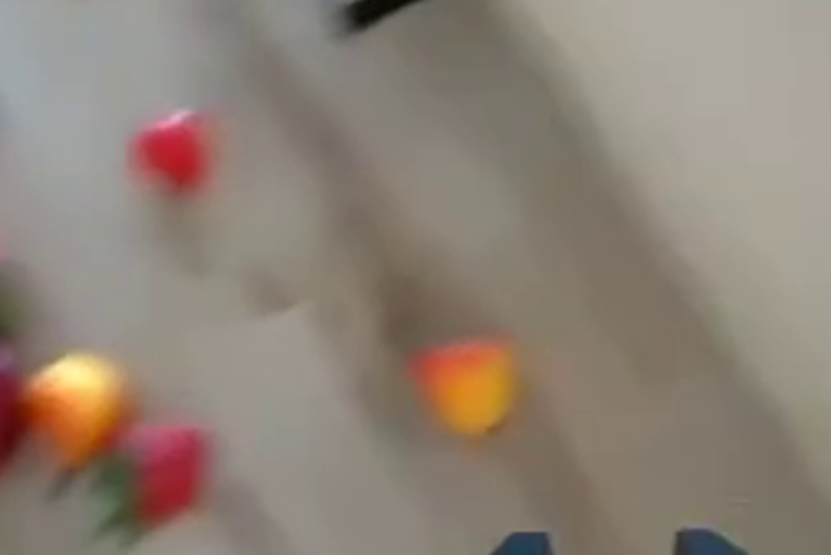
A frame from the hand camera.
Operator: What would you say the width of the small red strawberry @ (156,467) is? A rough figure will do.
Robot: 4 centimetres
